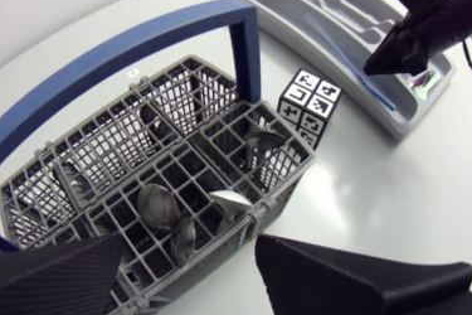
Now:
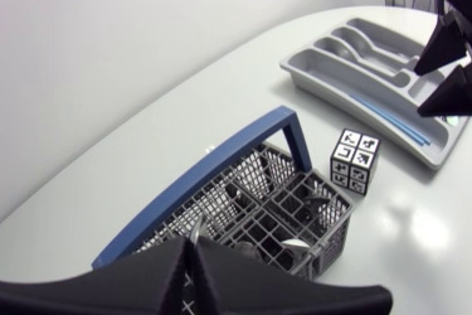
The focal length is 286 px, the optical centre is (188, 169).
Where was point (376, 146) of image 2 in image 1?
[337, 96]
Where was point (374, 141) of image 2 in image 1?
[335, 90]
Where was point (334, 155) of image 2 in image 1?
[284, 95]
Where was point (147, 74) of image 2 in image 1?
out of view
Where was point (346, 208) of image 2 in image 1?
[303, 159]
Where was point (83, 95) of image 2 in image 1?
[4, 4]
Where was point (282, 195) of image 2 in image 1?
[215, 128]
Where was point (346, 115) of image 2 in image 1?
[303, 61]
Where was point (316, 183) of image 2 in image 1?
[263, 120]
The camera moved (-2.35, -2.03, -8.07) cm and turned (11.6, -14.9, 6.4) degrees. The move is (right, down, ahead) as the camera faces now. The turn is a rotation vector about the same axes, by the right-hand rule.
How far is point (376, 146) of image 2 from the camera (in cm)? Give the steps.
Match in image 1: (337, 96)
Lens distortion: too large to triangulate
Depth ≈ 32.4 cm
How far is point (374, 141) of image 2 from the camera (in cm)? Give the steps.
Match in image 1: (335, 90)
Lens distortion: too large to triangulate
Depth ≈ 32.9 cm
